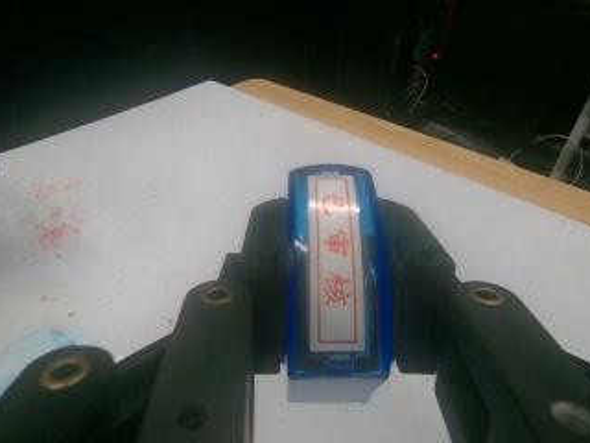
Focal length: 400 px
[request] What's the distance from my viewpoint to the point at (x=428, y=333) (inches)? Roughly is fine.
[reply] About 3 inches.
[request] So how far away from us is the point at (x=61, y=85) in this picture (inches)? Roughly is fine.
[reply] About 31 inches.
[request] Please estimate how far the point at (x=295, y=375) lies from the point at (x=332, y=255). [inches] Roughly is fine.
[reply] About 1 inch.
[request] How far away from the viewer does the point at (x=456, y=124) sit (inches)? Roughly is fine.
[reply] About 72 inches.
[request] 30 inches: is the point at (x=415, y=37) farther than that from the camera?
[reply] Yes.
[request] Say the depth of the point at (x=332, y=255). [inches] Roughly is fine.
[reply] About 3 inches.
